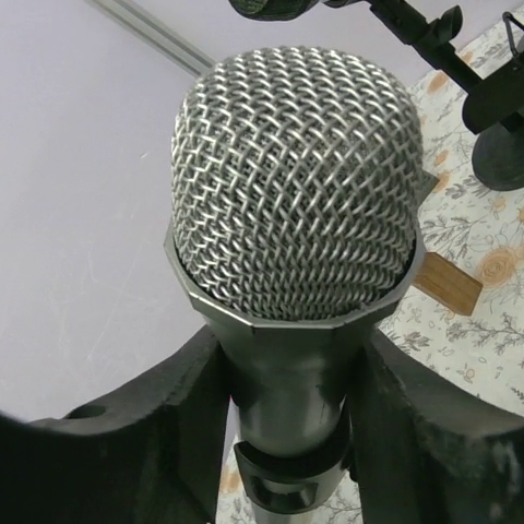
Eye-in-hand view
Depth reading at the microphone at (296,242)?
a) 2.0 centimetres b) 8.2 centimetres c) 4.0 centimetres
b) 8.2 centimetres
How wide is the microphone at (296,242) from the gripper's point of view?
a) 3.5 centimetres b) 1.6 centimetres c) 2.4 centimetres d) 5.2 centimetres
d) 5.2 centimetres
